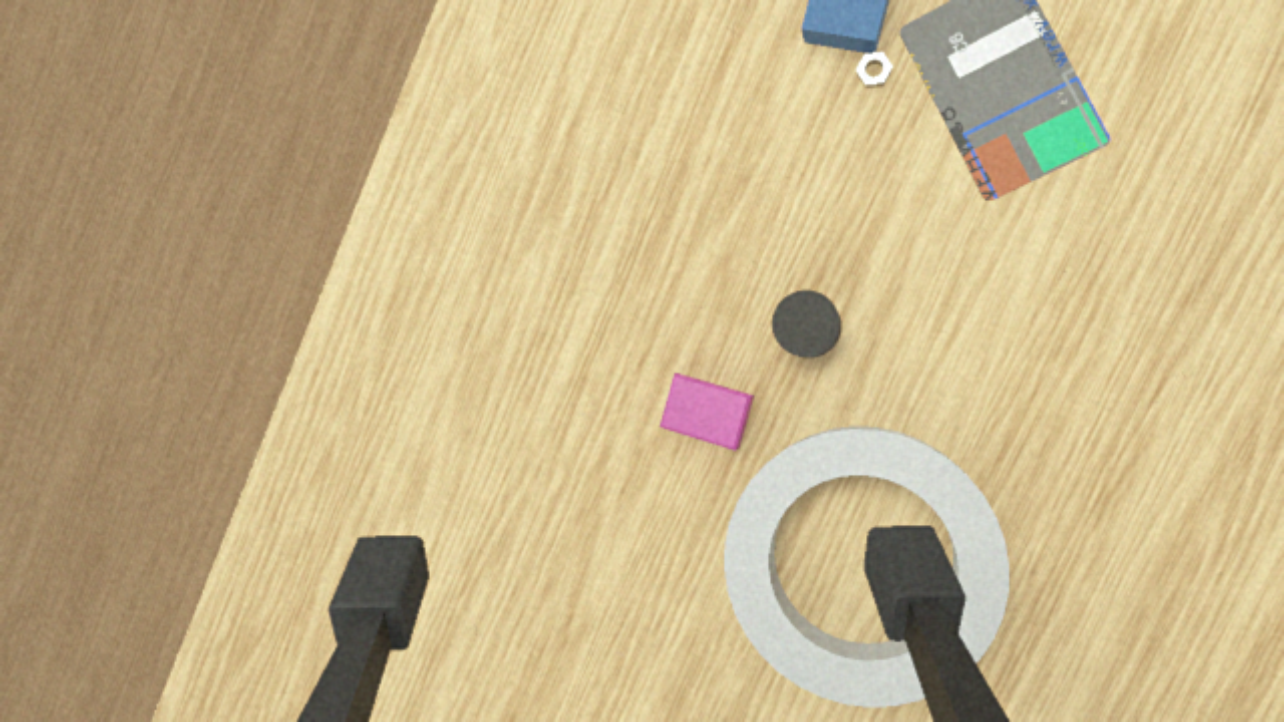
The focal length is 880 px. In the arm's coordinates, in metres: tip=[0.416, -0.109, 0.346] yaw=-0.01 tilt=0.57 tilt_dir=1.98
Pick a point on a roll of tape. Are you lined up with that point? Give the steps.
Roll of tape: at (793, 630)
Where the gripper would land: (793, 437)
Offset right in the picture ≈ 0.000 m
Offset up in the picture ≈ -0.080 m
Picture right, in the arm's axes = (cos(yaw), sin(yaw)) = (cos(-0.01), sin(-0.01)) = (1.000, -0.010)
Picture up, in the arm's axes = (-sin(yaw), cos(yaw)) = (0.010, 1.000)
Move = offset right * picture right + offset up * picture up = 0.000 * (1.000, -0.010) + (-0.080) * (0.010, 1.000) = (-0.001, -0.080) m
Goal = tip + move = (0.416, -0.109) + (-0.001, -0.080) = (0.415, -0.189) m
Length of the move = sqrt((-0.001)^2 + (-0.080)^2) = 0.080 m
Lined up (within 0.02 m)? 0.080 >= 0.02, so no
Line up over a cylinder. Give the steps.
Cylinder: at (807, 323)
Where the gripper would land: (793, 437)
Offset right in the picture ≈ 0.009 m
Offset up in the picture ≈ 0.049 m
Picture right, in the arm's axes = (cos(yaw), sin(yaw)) = (cos(-0.01), sin(-0.01)) = (1.000, -0.010)
Picture up, in the arm's axes = (-sin(yaw), cos(yaw)) = (0.010, 1.000)
Move = offset right * picture right + offset up * picture up = 0.009 * (1.000, -0.010) + 0.049 * (0.010, 1.000) = (0.009, 0.049) m
Goal = tip + move = (0.416, -0.109) + (0.009, 0.049) = (0.425, -0.060) m
Length of the move = sqrt(0.009^2 + 0.049^2) = 0.050 m
Lined up to begin with (within 0.02 m)? 0.050 >= 0.02, so no
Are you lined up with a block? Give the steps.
Block: at (707, 412)
Where the gripper would land: (793, 437)
Offset right in the picture ≈ -0.036 m
Offset up in the picture ≈ 0.012 m
Picture right, in the arm's axes = (cos(yaw), sin(yaw)) = (cos(-0.01), sin(-0.01)) = (1.000, -0.010)
Picture up, in the arm's axes = (-sin(yaw), cos(yaw)) = (0.010, 1.000)
Move = offset right * picture right + offset up * picture up = -0.036 * (1.000, -0.010) + 0.012 * (0.010, 1.000) = (-0.036, 0.012) m
Goal = tip + move = (0.416, -0.109) + (-0.036, 0.012) = (0.380, -0.097) m
Length of the move = sqrt((-0.036)^2 + 0.012^2) = 0.038 m
Lined up (within 0.02 m)? 0.038 >= 0.02, so no
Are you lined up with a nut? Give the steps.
Nut: at (869, 61)
Where the gripper would land: (793, 437)
Offset right in the picture ≈ 0.036 m
Offset up in the picture ≈ 0.163 m
Picture right, in the arm's axes = (cos(yaw), sin(yaw)) = (cos(-0.01), sin(-0.01)) = (1.000, -0.010)
Picture up, in the arm's axes = (-sin(yaw), cos(yaw)) = (0.010, 1.000)
Move = offset right * picture right + offset up * picture up = 0.036 * (1.000, -0.010) + 0.163 * (0.010, 1.000) = (0.038, 0.163) m
Goal = tip + move = (0.416, -0.109) + (0.038, 0.163) = (0.454, 0.054) m
Length of the move = sqrt(0.038^2 + 0.163^2) = 0.167 m
Lined up (within 0.02 m)? 0.167 >= 0.02, so no
